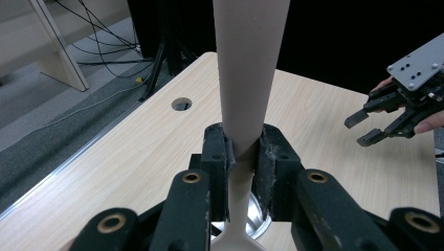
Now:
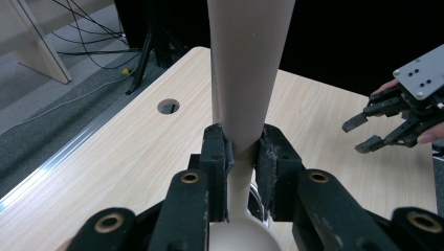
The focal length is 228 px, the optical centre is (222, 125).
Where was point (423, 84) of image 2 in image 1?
[414, 76]
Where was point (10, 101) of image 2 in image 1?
[32, 107]
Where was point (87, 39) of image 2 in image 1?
[104, 50]
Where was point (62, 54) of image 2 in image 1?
[80, 64]
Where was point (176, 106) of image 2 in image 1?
[189, 104]
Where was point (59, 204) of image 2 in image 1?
[82, 187]
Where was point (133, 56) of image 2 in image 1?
[146, 66]
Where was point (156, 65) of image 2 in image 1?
[168, 74]
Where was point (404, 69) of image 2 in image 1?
[397, 65]
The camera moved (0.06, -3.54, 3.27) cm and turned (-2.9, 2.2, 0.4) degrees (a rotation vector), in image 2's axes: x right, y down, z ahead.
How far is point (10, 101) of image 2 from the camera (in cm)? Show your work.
Match in image 1: (32, 107)
Lens distortion: small
With the camera's turn undone = (32, 107) rotated by (2.9, -2.2, -0.4) degrees = (15, 96)
Shift in x = 15 - 10 = 5 px, too small to triangulate
Depth ≈ 137.6 cm
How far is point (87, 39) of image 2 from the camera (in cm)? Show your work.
Match in image 1: (104, 50)
Lens distortion: small
With the camera's turn undone = (104, 50) rotated by (2.9, -2.2, -0.4) degrees = (90, 36)
Shift in x = 90 - 87 = 3 px, too small to triangulate
Depth ≈ 184.1 cm
